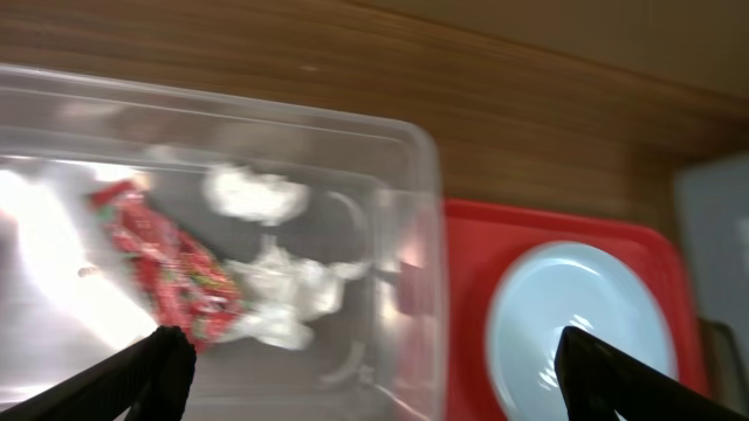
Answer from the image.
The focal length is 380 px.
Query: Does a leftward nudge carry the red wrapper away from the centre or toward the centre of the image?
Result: away from the centre
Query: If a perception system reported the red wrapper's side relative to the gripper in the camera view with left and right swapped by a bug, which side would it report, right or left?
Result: right
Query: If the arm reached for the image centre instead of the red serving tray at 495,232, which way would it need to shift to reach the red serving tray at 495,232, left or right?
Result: right
